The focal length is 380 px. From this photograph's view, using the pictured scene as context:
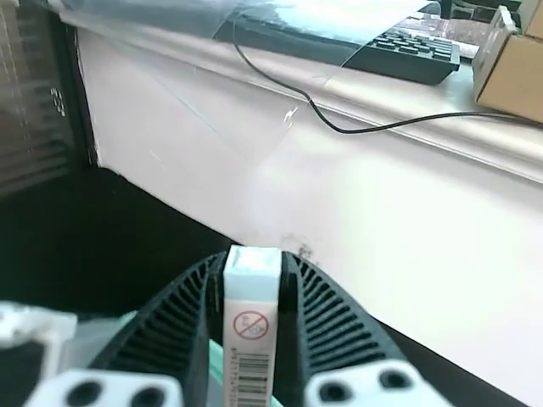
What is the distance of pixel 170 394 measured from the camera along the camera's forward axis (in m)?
0.072

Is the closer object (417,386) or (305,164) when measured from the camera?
(417,386)

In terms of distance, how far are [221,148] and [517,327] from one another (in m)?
0.378

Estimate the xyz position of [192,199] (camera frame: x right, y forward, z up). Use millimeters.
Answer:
(-134, 579, 6)

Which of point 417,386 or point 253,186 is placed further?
point 253,186

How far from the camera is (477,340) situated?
1.324 feet

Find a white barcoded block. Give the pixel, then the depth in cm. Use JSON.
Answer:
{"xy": [251, 340], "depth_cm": 12.4}

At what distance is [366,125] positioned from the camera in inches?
13.36

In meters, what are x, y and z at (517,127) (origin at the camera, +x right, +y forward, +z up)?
(0.177, 0.287, 0.057)

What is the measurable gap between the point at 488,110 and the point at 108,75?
51.7 centimetres

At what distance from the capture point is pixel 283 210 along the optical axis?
18.65 inches

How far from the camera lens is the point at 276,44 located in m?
0.375

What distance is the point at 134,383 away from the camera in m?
0.072

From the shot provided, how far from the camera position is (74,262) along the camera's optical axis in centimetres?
50.9

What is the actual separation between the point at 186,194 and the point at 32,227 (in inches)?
8.77

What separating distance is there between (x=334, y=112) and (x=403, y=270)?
0.616ft

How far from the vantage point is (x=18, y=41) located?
58.2cm

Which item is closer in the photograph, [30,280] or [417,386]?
[417,386]
